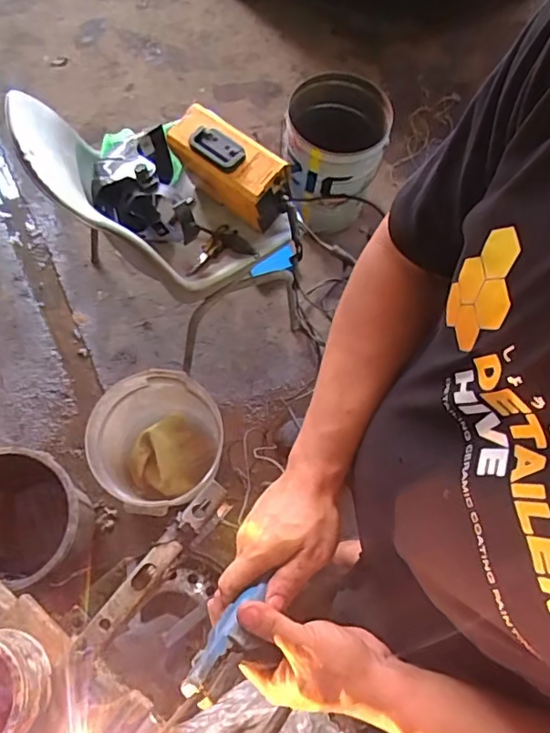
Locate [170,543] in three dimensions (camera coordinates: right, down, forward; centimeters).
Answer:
(-10.7, 18.1, 54.3)

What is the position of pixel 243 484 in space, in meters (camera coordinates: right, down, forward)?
(-0.083, 0.316, 1.434)

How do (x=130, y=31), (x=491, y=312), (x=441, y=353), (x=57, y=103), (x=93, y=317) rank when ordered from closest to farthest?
(x=491, y=312) < (x=441, y=353) < (x=93, y=317) < (x=57, y=103) < (x=130, y=31)

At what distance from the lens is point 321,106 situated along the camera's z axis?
5.270ft

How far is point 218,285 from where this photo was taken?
125.4 cm

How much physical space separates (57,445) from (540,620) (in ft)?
4.76

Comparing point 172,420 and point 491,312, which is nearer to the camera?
point 491,312

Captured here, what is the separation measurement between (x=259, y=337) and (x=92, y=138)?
3.338ft

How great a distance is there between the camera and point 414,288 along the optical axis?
48.4 centimetres

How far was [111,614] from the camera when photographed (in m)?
0.52

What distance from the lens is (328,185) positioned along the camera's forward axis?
1.58 m

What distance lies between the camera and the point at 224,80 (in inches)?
81.64

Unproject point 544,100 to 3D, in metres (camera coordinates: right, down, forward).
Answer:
(0.139, -0.137, 0.286)

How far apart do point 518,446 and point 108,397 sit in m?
1.12

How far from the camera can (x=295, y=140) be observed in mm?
1523

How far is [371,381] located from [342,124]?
1.36 m

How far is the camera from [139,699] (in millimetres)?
481

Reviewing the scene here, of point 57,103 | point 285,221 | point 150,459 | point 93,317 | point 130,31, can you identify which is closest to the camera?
point 285,221

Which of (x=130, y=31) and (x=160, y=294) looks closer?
(x=160, y=294)

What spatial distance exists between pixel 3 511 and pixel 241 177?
3.132ft

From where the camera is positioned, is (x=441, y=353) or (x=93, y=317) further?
(x=93, y=317)

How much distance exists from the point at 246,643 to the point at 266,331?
1.31 m

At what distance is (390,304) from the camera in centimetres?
48.6
